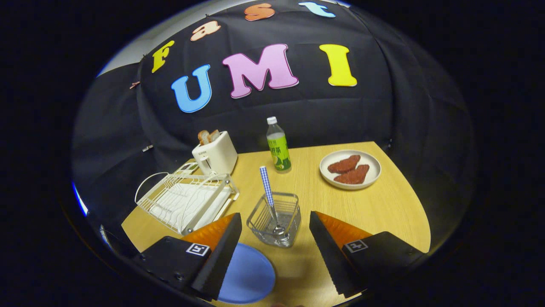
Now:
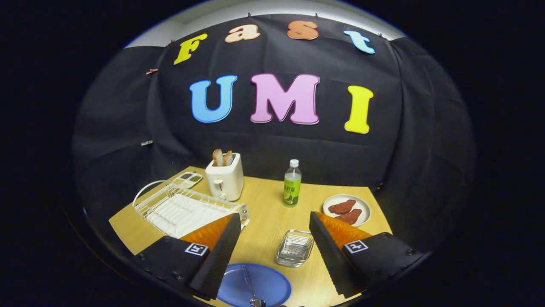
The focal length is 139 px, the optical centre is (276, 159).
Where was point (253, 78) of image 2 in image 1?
[224, 61]
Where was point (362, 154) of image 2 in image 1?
[358, 110]
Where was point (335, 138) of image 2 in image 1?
[323, 96]
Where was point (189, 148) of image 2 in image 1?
[188, 143]
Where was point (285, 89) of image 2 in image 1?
[256, 62]
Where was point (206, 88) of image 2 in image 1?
[185, 82]
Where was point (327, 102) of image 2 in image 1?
[301, 63]
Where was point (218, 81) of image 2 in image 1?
[194, 73]
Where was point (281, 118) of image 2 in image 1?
[260, 88]
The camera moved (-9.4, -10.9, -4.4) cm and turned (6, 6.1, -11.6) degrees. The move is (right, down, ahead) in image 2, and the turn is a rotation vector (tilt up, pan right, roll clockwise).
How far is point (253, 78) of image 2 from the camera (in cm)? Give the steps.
Match in image 1: (224, 61)
Lens distortion: too large to triangulate
Depth ≈ 58.5 cm
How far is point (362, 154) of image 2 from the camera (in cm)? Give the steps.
Match in image 1: (358, 110)
Lens distortion: too large to triangulate
Depth ≈ 68.5 cm
